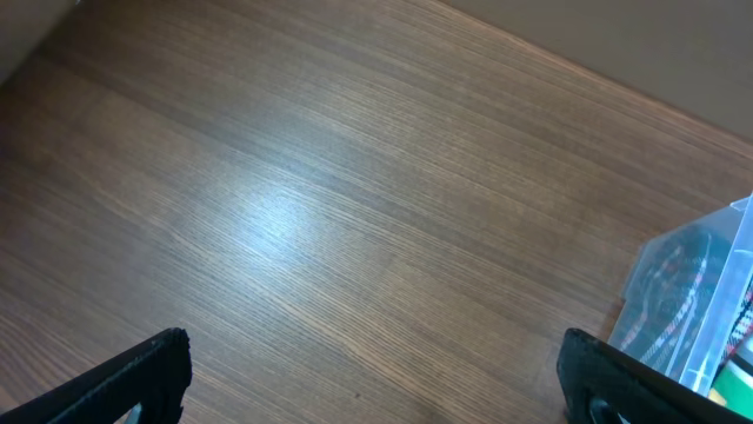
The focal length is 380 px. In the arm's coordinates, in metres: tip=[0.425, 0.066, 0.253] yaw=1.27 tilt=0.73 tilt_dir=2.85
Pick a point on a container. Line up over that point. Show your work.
Container: pixel (686, 292)
Where the gripper would land: (379, 328)
Error right in the picture ≈ 0.214 m
Error up in the picture ≈ 0.027 m
Picture right, in the arm's axes = (cos(yaw), sin(yaw)) = (cos(1.27), sin(1.27)) = (0.296, 0.955)
Picture up, in the arm's axes = (-sin(yaw), cos(yaw)) = (-0.955, 0.296)
Move = error right * picture right + error up * picture up = 0.214 * (0.296, 0.955) + 0.027 * (-0.955, 0.296) = (0.038, 0.212) m
New position = tip + move = (0.425, 0.066) + (0.038, 0.212) = (0.463, 0.278) m
Length of the move = sqrt(0.038^2 + 0.212^2) = 0.215 m
Lined up before moving (within 0.02 m)? 0.215 >= 0.02, so no
